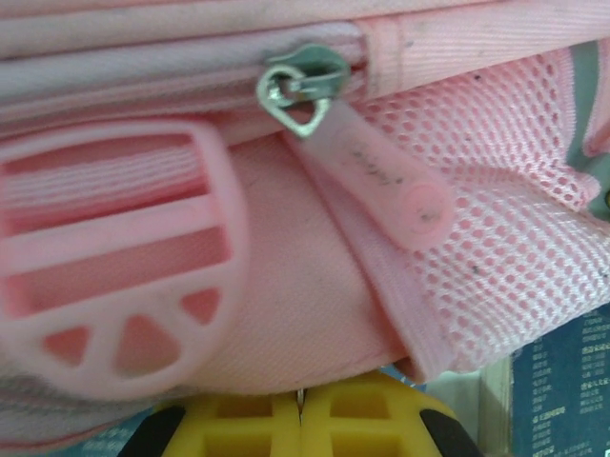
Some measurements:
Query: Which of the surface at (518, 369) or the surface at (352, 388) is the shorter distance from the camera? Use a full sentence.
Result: The nearer to the camera, of the surface at (518, 369) and the surface at (352, 388), is the surface at (352, 388).
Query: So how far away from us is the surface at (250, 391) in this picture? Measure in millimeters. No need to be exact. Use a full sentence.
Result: In camera coordinates, the surface at (250, 391) has a depth of 63 mm.
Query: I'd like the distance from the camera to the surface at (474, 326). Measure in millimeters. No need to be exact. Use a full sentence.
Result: The camera sees the surface at (474, 326) at a depth of 72 mm.
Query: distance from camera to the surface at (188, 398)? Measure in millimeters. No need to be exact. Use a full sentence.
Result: Looking through the camera, the surface at (188, 398) is about 66 mm away.
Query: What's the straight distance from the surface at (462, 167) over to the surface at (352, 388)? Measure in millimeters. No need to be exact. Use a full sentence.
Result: The straight-line distance between the surface at (462, 167) and the surface at (352, 388) is 49 mm.
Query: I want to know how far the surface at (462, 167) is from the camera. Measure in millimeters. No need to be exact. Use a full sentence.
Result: In camera coordinates, the surface at (462, 167) has a depth of 76 mm.
